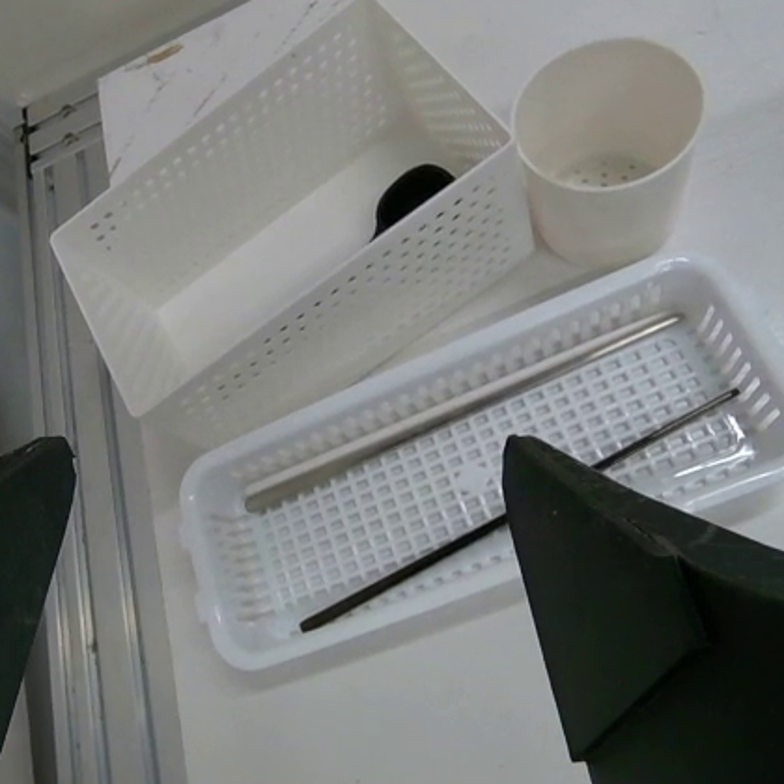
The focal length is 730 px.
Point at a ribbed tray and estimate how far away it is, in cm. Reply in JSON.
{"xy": [753, 353], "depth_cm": 29.8}
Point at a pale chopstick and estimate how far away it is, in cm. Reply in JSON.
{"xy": [454, 409], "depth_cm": 36.2}
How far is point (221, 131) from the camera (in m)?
0.367
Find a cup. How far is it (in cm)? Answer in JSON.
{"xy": [607, 139], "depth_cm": 36.6}
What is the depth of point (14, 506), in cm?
12.4
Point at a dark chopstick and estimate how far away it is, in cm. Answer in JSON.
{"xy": [450, 549], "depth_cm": 34.1}
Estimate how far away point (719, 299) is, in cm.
30.7
